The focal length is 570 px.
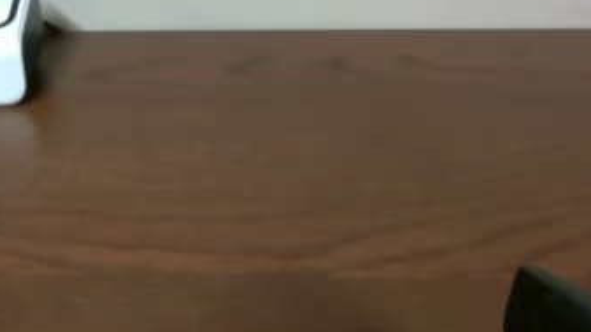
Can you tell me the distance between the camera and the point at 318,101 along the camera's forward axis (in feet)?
1.596

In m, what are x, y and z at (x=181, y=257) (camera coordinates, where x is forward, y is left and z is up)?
(0.331, 0.067, -0.053)

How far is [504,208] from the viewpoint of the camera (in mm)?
388

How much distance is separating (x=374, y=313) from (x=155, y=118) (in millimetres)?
238

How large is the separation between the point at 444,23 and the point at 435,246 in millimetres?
330

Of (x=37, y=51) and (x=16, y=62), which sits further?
(x=37, y=51)

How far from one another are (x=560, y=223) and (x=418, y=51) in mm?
251

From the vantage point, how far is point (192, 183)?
38.7 cm

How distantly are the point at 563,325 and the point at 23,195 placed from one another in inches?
13.94

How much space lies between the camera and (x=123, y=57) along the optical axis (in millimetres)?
541

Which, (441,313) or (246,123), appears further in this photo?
(246,123)

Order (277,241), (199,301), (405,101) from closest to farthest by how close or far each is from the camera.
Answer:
(199,301) < (277,241) < (405,101)

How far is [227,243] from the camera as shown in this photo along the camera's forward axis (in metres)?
0.344

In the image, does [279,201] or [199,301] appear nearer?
[199,301]

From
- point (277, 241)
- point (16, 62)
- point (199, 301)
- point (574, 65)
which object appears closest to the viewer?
point (199, 301)

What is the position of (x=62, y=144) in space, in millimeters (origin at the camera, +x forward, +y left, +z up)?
(415, 178, 15)

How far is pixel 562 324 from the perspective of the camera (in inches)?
3.47

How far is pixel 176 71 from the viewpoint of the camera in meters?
0.521

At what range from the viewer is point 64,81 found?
49.5cm

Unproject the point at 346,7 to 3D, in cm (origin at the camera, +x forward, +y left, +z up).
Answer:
(58.8, -5.1, 16.3)

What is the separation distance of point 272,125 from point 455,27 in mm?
269

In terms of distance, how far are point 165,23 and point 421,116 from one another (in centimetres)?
28.1

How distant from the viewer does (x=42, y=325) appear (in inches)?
11.22
